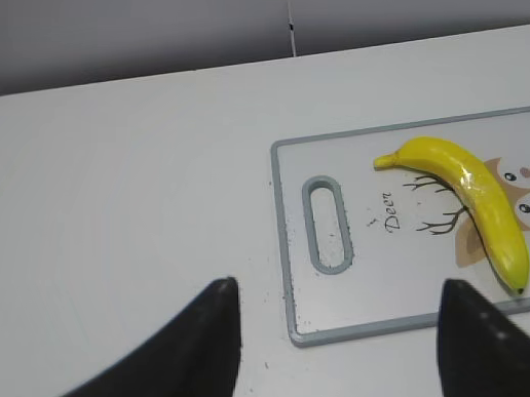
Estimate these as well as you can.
Turning the camera which way, right or left, would fail to move the banana toward the centre of the frame?
left

To protect a centred gripper from the banana, on which side should a bumper pad go, left or right?
right

Facing the lens head-on, would the cutting board at (x=372, y=241) be off to your right or left?
left

Should the operator aim the camera further right or left to frame the cutting board at (x=372, y=241) in the middle?
right

